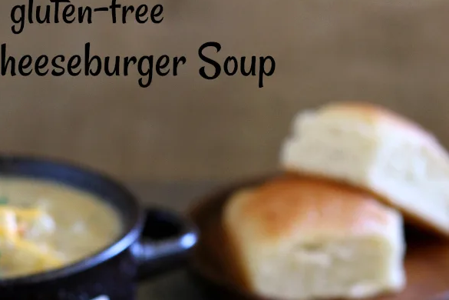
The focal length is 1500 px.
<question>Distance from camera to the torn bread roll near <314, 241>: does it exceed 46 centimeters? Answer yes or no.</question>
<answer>Yes.</answer>
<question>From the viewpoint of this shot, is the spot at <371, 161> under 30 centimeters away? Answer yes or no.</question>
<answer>No.</answer>
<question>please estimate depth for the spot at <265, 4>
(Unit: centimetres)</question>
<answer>88.3 centimeters.</answer>
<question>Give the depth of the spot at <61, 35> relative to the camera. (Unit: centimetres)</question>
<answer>89.2 centimeters.</answer>
